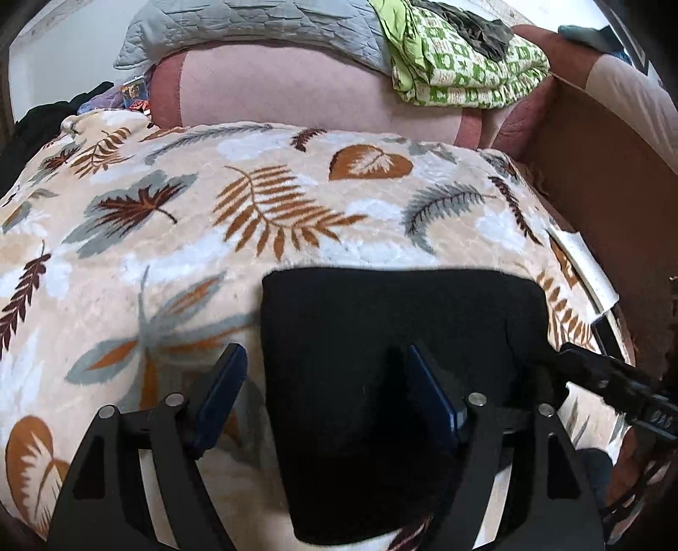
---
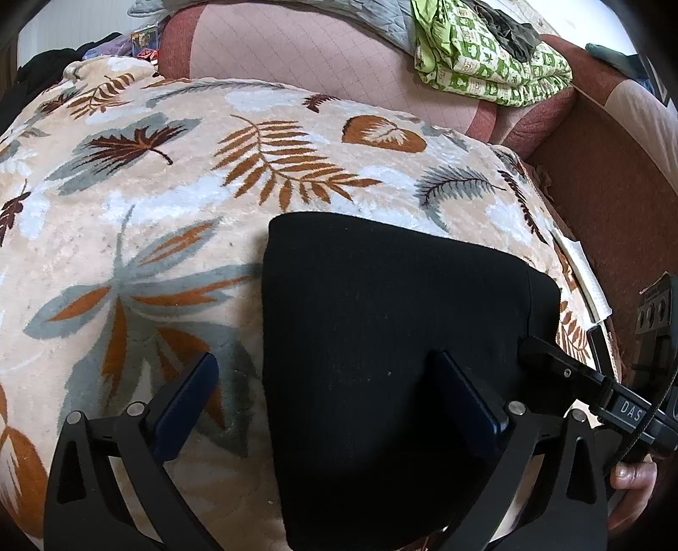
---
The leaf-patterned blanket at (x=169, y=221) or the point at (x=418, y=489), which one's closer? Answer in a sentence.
The point at (x=418, y=489) sits closer.
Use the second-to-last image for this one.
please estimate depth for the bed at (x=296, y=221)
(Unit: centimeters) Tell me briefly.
Maybe 24.7 cm.
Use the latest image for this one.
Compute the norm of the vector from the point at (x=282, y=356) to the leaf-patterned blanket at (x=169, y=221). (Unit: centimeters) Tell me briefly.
About 12.3 cm apart.
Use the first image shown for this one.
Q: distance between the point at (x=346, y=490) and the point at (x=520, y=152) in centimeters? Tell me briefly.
Around 85.0 cm.
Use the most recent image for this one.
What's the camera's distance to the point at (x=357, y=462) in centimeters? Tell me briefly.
Somewhere near 8.0 cm.
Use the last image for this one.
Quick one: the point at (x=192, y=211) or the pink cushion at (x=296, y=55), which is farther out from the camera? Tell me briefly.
The pink cushion at (x=296, y=55).
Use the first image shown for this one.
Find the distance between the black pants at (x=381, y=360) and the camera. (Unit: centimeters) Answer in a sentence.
It's 12.1 cm away.
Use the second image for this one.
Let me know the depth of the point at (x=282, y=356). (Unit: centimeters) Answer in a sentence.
It's roughly 10.2 cm from the lens.
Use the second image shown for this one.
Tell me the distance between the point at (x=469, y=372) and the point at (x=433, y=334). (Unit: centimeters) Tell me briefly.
Somewhere around 2.9 cm.
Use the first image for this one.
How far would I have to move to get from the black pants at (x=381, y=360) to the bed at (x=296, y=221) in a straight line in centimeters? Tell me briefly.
Around 16.7 cm.
